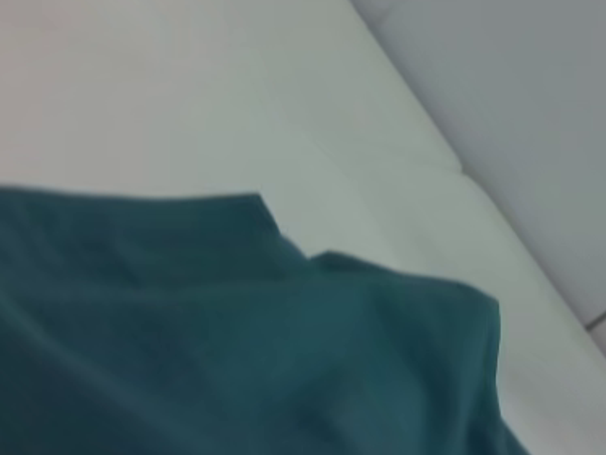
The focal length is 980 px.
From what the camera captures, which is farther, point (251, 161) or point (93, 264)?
point (251, 161)

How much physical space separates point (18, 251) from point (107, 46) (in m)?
0.195

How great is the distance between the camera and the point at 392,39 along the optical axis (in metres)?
1.006

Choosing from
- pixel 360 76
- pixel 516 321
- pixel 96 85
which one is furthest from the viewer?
pixel 360 76

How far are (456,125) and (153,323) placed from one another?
0.647 metres

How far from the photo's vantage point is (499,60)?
3.085 feet

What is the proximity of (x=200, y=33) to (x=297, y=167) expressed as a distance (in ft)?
0.364

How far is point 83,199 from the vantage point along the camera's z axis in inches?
15.94

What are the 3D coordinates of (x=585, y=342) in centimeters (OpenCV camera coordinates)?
(24.2, 9.9, 84.0)

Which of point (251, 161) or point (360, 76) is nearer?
point (251, 161)

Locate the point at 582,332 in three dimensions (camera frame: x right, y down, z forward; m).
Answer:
(0.244, 0.092, 0.856)

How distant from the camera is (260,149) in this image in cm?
58.1

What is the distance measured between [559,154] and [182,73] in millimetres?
452

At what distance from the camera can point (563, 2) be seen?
90.9cm

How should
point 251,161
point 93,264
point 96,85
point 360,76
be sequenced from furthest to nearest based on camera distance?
1. point 360,76
2. point 251,161
3. point 96,85
4. point 93,264

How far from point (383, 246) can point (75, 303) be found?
11.95 inches

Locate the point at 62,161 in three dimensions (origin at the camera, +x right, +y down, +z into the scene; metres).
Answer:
(-0.099, -0.028, 0.413)

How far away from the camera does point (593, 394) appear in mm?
761

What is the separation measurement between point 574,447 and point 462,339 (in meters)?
0.278

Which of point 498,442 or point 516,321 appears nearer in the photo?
point 498,442

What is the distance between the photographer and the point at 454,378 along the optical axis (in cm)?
40.3

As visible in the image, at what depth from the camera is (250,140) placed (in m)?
0.580

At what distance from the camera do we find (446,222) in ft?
2.525
